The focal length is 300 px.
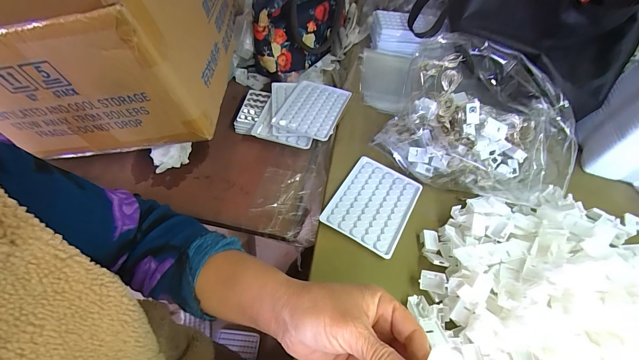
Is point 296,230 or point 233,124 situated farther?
point 233,124

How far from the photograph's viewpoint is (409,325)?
0.749ft

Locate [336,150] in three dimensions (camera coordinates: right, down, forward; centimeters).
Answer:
(2.5, -4.5, 45.5)

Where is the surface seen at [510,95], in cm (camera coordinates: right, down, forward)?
(23.6, -10.5, 37.5)

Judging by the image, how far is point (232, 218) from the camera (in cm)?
40.6

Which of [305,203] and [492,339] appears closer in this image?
[492,339]

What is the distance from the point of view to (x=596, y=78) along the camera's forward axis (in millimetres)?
488

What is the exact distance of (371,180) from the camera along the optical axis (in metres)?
0.414

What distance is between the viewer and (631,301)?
0.924ft

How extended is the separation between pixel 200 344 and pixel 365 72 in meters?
0.515

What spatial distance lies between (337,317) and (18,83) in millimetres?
395

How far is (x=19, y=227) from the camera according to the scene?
0.176 meters

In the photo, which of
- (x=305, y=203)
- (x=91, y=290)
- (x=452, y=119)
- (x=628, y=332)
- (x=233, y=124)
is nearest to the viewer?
(x=91, y=290)

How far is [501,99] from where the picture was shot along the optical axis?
0.385 m

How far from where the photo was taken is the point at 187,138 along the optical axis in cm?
39.4

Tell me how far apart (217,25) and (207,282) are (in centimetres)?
35.9

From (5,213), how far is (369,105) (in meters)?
0.455

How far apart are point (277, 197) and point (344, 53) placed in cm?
36.9

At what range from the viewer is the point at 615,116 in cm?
46.4

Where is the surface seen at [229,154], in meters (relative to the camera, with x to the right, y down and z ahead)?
(-0.140, -0.040, 0.472)

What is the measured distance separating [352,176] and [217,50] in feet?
0.842

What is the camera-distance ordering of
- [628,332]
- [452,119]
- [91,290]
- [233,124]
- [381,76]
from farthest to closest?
[381,76], [233,124], [452,119], [628,332], [91,290]

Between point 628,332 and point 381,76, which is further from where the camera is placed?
point 381,76
